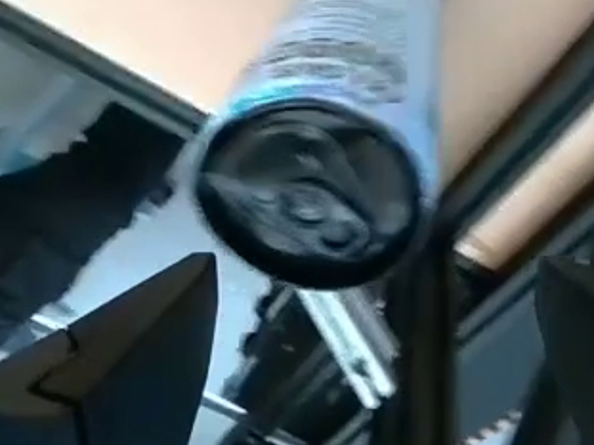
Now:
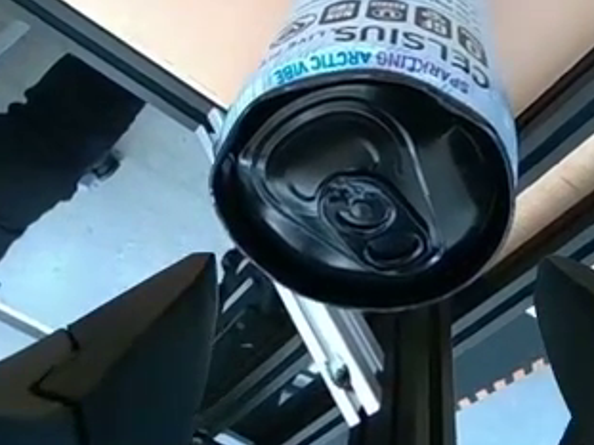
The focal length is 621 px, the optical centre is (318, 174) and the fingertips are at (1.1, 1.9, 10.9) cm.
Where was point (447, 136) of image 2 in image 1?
[367, 144]
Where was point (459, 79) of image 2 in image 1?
[369, 98]
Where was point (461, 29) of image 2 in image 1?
[383, 56]
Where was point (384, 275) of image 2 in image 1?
[336, 260]
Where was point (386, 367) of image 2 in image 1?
[401, 355]
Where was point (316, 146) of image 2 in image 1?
[269, 159]
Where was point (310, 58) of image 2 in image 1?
[255, 92]
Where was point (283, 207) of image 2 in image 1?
[249, 209]
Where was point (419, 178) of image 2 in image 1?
[354, 180]
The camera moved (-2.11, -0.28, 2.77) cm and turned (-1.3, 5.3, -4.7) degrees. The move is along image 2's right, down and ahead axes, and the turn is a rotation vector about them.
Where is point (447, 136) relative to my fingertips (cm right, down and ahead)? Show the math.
Match in image 1: (367, 144)
Lens distortion: small
Corrected for the turn = (367, 144) rotated by (1.3, -5.3, 4.7) degrees = (312, 132)
Parallax in x = 312 − 447 = -135 px
Pixels from centre = 312 − 318 = -6 px
Depth = (focal length × move right − pixels from centre × move ahead) ÷ parallax = (621 × (-2.11) − (-6) × 2.77) ÷ (-135) = (-1310.31 − (-16.62)) ÷ (-135) = -1293.69 ÷ (-135) = 9.6 cm
Right of the camera = (x − centre x) × depth ÷ focal length = (447 − 318) × 9.6 ÷ 621 = 2.0 cm
Down from the camera = (y − centre y) × depth ÷ focal length = (136 − 174) × 9.6 ÷ 621 = -0.6 cm
From the fingertips = (right, down, depth) − fingertips = (2.0, -0.6, 9.6) − (1.1, 1.9, 10.9) = (0.9, -2.5, -1.3) cm
Between the fingers? no
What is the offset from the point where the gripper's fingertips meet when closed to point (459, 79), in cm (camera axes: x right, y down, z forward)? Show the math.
Match in image 1: (369, 98)
Lens distortion: small
Corrected for the turn = (369, 98) rotated by (1.3, -5.3, 4.7) degrees = (318, 86)
Parallax in x = 318 − 459 = -141 px
Pixels from centre = 318 − 318 = 0 px
Depth = (focal length × move right − pixels from centre × move ahead) ÷ parallax = (621 × (-2.11) − 0 × 2.77) ÷ (-141) = (-1310.31 − 0) ÷ (-141) = -1310.31 ÷ (-141) = 9.3 cm
Right of the camera = (x − centre x) × depth ÷ focal length = (459 − 318) × 9.3 ÷ 621 = 2.1 cm
Down from the camera = (y − centre y) × depth ÷ focal length = (79 − 174) × 9.3 ÷ 621 = -1.4 cm
From the fingertips = (right, down, depth) − fingertips = (2.1, -1.4, 9.3) − (1.1, 1.9, 10.9) = (1.0, -3.3, -1.6) cm
Between the fingers? no
